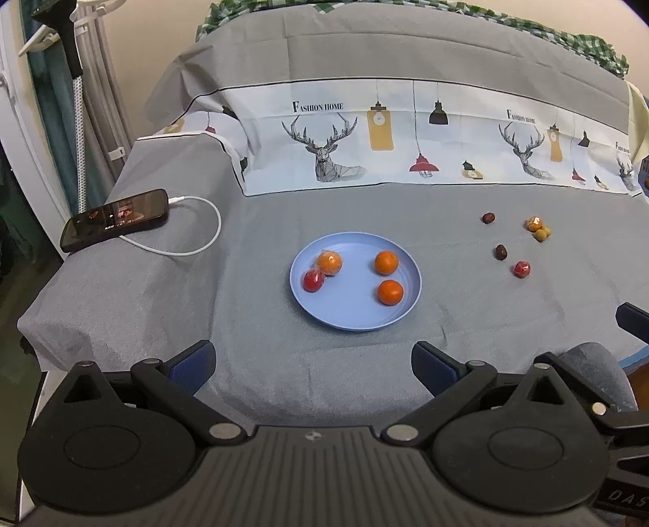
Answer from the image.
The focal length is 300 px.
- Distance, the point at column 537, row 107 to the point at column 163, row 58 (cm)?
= 121.4
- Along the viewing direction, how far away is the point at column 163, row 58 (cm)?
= 71.8
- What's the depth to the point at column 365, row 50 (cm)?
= 61.3
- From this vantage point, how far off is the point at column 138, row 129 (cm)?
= 89.1
